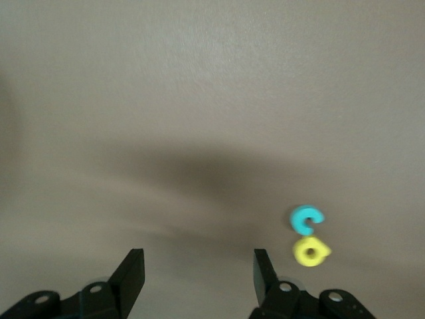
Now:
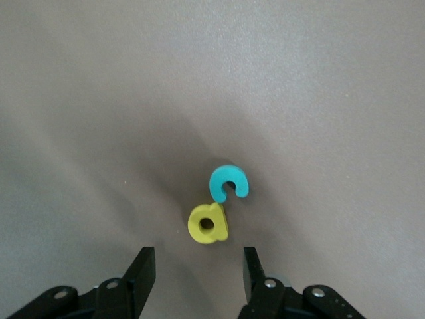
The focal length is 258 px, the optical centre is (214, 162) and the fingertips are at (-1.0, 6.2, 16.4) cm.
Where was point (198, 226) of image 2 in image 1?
[304, 256]
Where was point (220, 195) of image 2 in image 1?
[305, 229]
